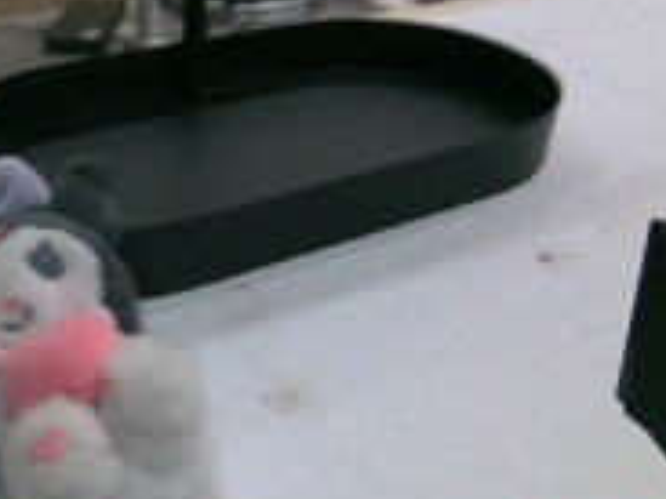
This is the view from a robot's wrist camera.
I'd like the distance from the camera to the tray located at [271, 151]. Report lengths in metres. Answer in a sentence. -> From the viewpoint of this photo, the tray located at [271, 151] is 0.372 m away.
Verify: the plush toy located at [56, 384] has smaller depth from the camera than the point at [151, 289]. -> Yes.
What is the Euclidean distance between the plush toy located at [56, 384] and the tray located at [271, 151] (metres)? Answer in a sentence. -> The plush toy located at [56, 384] and the tray located at [271, 151] sit about 0.222 m from each other.
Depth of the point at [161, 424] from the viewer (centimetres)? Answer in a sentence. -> The point at [161, 424] appears at a camera distance of 16.4 cm.
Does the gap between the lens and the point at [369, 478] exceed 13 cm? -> Yes.
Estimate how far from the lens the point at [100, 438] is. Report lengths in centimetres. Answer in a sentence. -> Along the camera's viewing axis, the point at [100, 438] is 16.0 cm out.
